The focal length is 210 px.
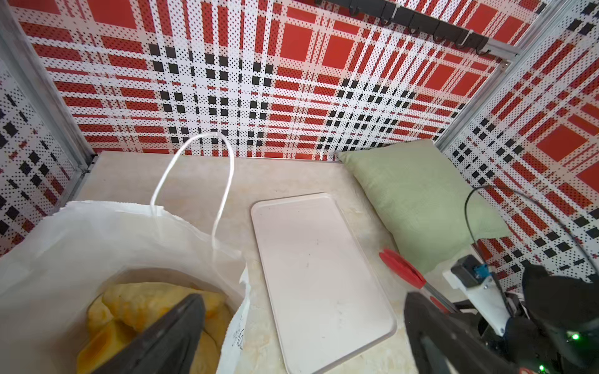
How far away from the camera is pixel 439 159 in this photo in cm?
72.6

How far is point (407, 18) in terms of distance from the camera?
19.18 inches

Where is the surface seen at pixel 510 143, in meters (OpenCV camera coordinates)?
(0.659, -0.124, 0.664)

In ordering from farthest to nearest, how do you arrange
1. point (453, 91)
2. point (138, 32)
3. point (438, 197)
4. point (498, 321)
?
point (453, 91)
point (438, 197)
point (138, 32)
point (498, 321)

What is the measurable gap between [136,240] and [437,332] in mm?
322

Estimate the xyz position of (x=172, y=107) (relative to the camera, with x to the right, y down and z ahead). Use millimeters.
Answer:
(-343, -191, 553)

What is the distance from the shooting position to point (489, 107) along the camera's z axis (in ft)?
2.362

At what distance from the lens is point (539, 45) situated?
1.963 feet

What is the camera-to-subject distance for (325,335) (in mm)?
428

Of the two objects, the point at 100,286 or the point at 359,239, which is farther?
the point at 359,239

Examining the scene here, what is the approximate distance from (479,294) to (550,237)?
1.726ft

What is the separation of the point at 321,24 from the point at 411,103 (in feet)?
1.344

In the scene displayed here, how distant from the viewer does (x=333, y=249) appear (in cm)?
56.0

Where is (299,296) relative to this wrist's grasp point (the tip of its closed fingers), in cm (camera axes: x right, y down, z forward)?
(-0.7, 18.1, 36.8)

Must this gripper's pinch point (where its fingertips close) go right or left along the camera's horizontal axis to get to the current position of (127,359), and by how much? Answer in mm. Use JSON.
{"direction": "left", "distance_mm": 50}

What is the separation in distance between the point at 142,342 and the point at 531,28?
0.986 metres

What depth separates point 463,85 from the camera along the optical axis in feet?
2.293

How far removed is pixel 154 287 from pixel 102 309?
0.265 ft

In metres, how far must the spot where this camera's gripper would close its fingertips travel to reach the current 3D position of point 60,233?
0.266

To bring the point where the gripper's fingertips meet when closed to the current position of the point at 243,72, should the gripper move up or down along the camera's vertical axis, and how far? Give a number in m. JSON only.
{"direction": "up", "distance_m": 0.317}

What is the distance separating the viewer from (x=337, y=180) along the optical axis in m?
0.743

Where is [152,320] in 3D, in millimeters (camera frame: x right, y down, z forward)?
(-189, 160, 264)

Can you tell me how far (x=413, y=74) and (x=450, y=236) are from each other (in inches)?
17.85

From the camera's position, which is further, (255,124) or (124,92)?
(255,124)

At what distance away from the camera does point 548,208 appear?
582 millimetres

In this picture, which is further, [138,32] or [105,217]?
[138,32]

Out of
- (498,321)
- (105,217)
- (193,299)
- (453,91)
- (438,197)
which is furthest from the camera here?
(453,91)
